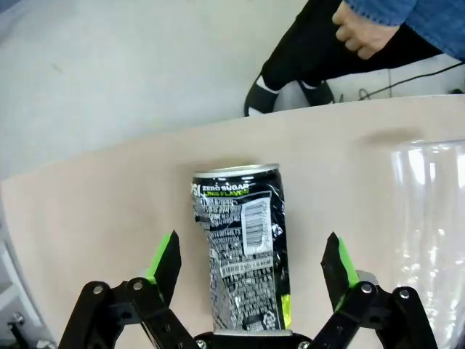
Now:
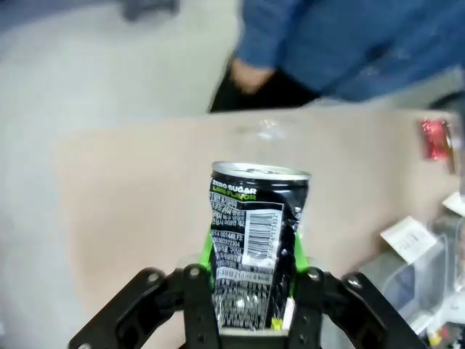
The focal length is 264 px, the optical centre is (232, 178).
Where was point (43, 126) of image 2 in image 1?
[58, 103]
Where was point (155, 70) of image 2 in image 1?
[190, 19]
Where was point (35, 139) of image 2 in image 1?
[49, 119]
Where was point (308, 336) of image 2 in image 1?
on the gripper
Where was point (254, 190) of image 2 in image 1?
moved
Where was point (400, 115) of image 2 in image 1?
out of view
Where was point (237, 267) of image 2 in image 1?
moved
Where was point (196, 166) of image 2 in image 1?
hidden
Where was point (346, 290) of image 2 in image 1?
on the gripper
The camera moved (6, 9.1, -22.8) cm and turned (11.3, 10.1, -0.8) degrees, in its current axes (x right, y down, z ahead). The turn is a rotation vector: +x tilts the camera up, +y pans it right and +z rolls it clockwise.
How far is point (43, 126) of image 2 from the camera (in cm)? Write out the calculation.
In image 1: (58, 103)
Lens distortion: too large to triangulate
Depth by eye ≈ 93.5 cm
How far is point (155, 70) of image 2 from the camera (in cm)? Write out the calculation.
In image 1: (190, 19)
Lens distortion: too large to triangulate
Depth by eye ≈ 111.8 cm
